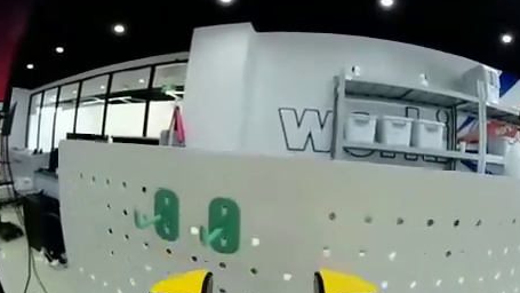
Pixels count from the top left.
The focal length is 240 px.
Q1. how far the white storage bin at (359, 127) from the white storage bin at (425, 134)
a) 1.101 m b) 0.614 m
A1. b) 0.614 m

